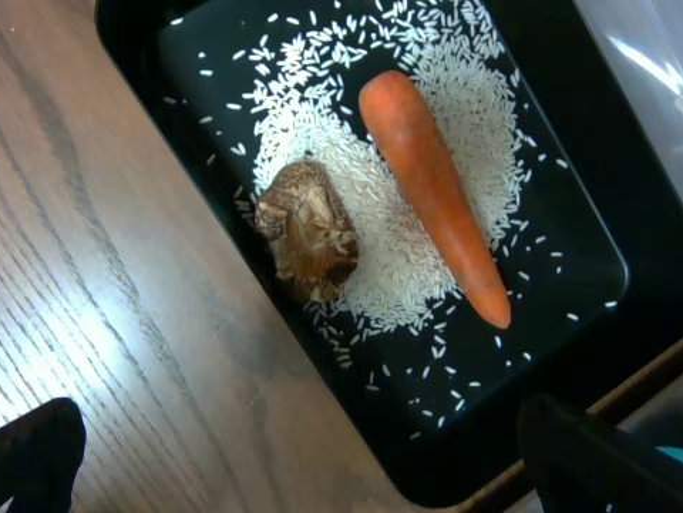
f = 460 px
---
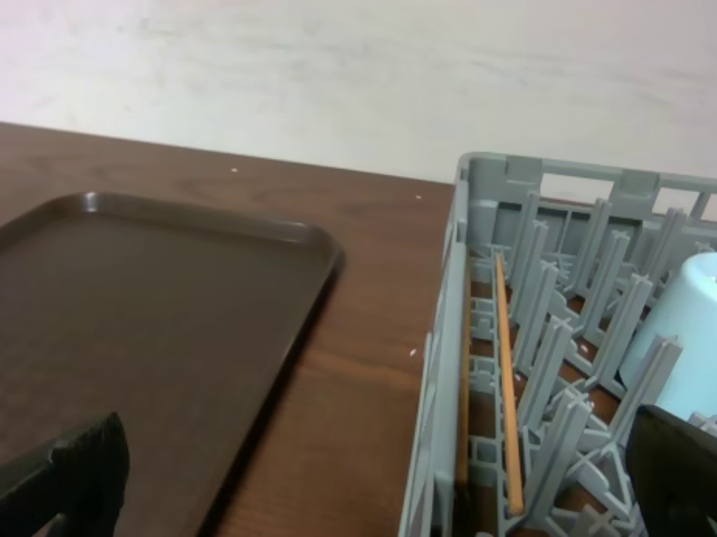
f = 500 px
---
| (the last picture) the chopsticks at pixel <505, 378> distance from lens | 313 mm |
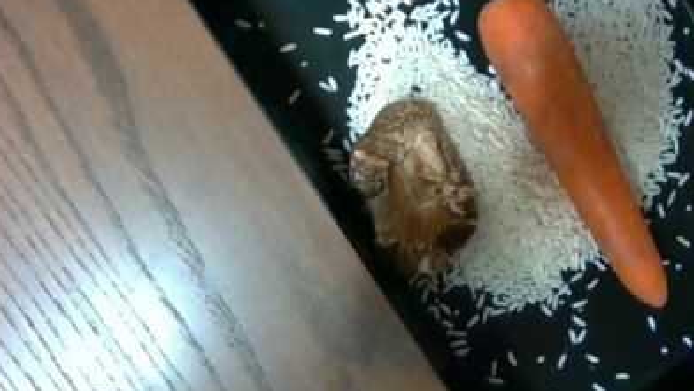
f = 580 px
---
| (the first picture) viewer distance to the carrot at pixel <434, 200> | 222 mm |
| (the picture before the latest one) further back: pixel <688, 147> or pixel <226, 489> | pixel <688, 147> |
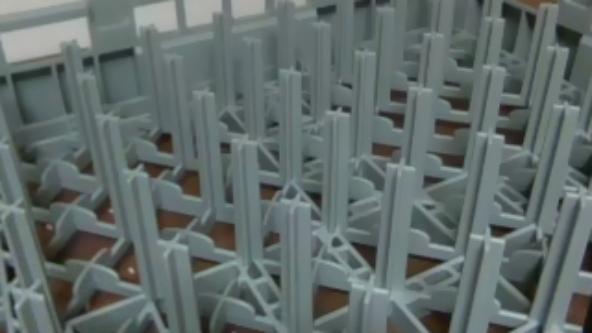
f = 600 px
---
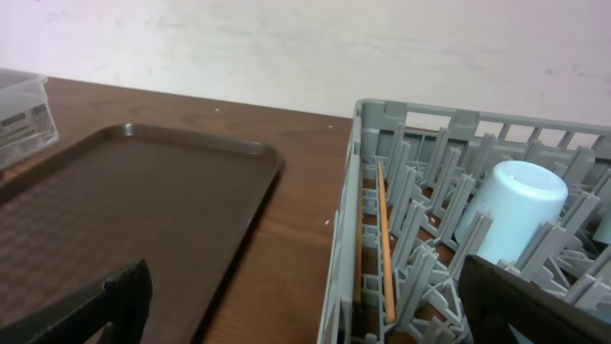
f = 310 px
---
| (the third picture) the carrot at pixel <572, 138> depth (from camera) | 209 mm |
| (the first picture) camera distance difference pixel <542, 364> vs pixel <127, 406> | 43 mm |
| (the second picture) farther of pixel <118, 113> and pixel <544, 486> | pixel <118, 113> |
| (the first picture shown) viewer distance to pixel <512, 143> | 254 mm |
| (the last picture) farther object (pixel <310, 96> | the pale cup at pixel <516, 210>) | pixel <310, 96> |
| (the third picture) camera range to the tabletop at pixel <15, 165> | 230 mm |
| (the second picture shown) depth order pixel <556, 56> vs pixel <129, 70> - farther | pixel <129, 70> |
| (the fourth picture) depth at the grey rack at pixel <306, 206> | 248 mm |
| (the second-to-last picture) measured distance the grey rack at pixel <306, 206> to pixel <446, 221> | 137 mm |
